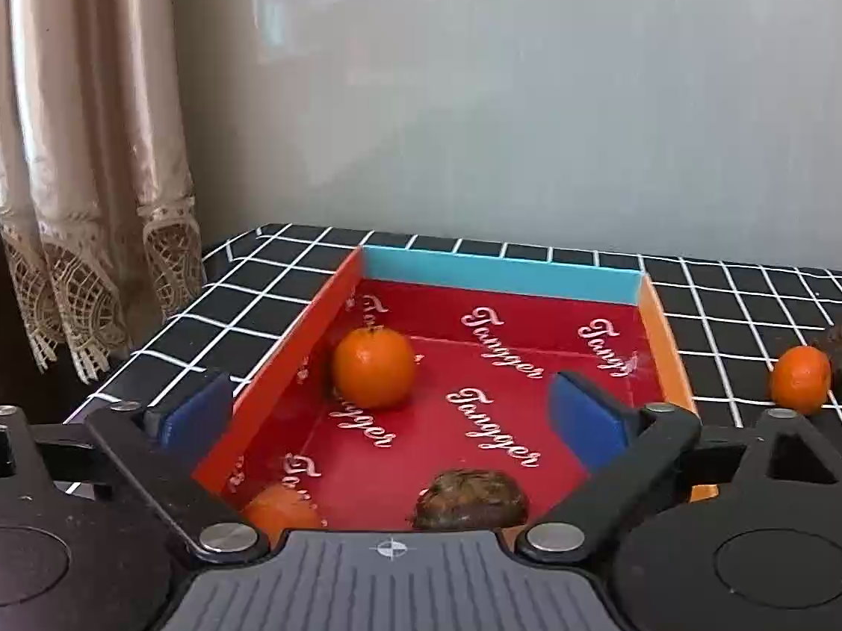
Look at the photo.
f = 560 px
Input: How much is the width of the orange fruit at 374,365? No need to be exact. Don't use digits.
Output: Forty-one millimetres.
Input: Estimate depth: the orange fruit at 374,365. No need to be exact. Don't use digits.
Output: Two hundred sixty-one millimetres.
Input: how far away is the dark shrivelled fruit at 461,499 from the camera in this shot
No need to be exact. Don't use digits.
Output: One hundred seventy-nine millimetres.
